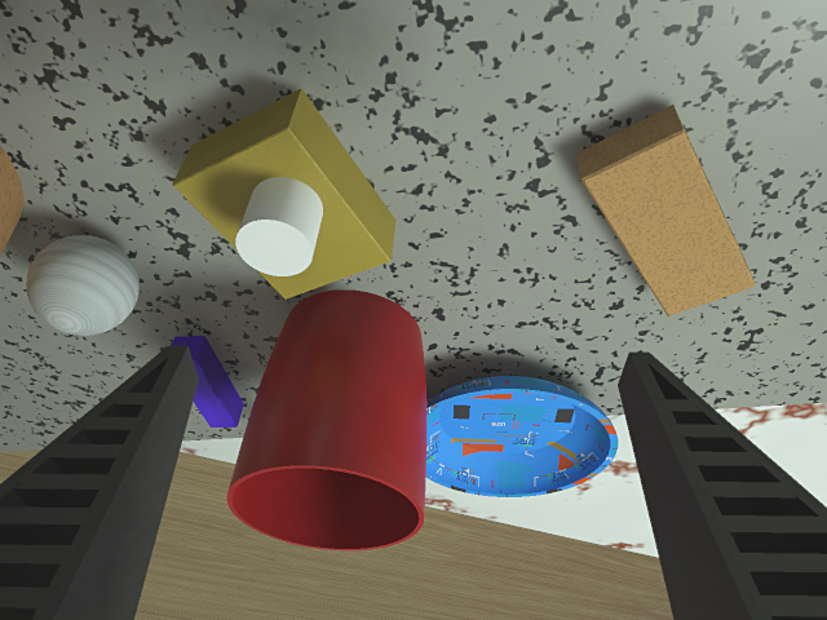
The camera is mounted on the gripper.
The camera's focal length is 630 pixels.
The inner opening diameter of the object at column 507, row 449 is 0.10 m.
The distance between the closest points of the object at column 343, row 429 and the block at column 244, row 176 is 0.02 m.
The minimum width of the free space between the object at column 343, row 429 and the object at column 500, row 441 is 0.01 m.
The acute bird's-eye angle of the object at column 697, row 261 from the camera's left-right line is 54 deg.
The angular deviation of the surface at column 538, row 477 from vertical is 36 deg.
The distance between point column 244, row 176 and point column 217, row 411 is 0.16 m.
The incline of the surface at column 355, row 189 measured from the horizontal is 90 deg.
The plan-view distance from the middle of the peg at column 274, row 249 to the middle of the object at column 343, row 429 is 0.10 m.
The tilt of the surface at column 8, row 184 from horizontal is 84 deg.
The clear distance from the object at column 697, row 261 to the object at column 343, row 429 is 0.09 m.
